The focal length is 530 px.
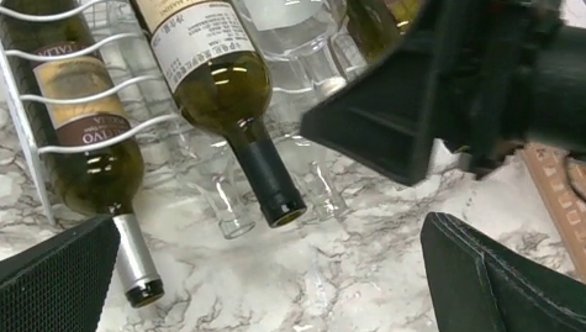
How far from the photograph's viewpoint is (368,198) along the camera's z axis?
562 mm

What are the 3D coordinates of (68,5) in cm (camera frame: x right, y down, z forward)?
(-19.8, -14.2, 46.9)

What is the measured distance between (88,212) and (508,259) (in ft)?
1.239

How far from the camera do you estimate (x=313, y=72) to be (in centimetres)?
43.8

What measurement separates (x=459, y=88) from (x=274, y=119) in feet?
1.140

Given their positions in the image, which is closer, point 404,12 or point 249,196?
point 404,12

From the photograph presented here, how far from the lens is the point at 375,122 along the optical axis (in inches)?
10.18

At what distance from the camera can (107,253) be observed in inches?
5.58

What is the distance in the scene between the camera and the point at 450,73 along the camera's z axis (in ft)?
0.726

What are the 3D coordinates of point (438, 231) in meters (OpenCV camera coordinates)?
(0.037, 0.017, 0.136)

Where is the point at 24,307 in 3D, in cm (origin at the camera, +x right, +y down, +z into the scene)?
(-4.9, 2.6, 9.7)

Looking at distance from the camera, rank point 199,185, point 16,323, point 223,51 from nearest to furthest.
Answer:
point 16,323
point 223,51
point 199,185

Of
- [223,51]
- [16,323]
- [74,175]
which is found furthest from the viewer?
[74,175]

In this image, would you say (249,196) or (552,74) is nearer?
(552,74)

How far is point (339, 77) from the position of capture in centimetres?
42.6

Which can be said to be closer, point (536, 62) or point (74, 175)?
point (536, 62)

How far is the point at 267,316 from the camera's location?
0.475 meters

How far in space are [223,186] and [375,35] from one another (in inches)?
7.84

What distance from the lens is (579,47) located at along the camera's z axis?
227mm

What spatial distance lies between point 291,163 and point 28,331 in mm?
457

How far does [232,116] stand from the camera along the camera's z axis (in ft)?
1.230

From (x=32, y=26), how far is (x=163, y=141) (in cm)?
15.1

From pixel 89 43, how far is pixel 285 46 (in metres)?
0.174
